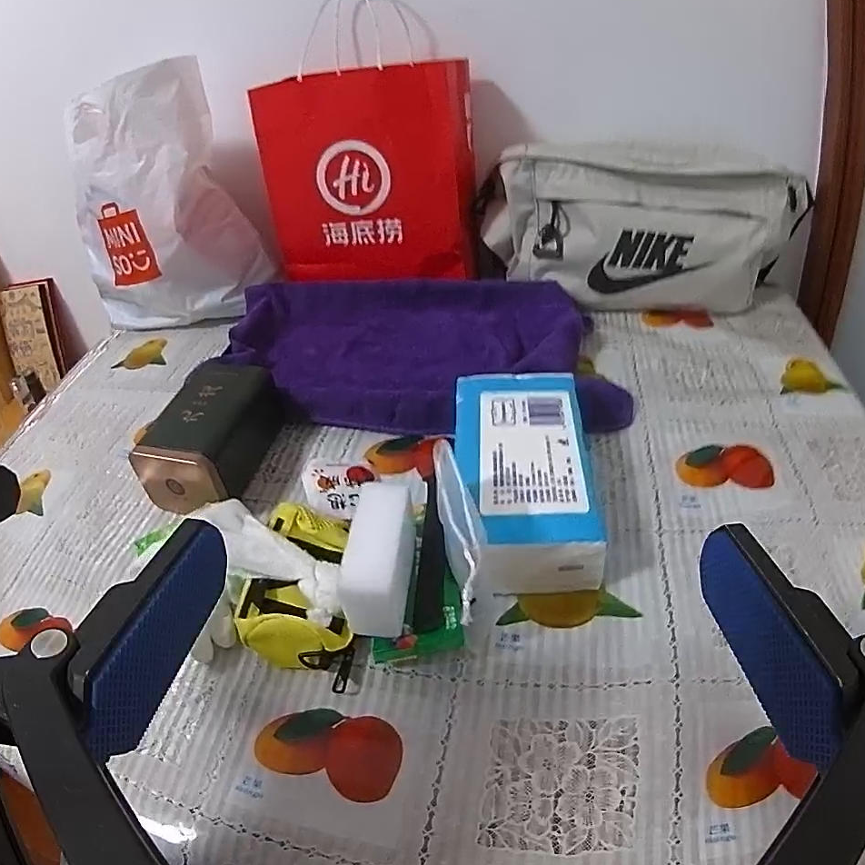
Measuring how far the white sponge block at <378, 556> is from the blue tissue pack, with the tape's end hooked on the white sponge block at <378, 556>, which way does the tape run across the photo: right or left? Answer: Right.
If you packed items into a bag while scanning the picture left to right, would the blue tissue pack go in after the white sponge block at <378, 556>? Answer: Yes.
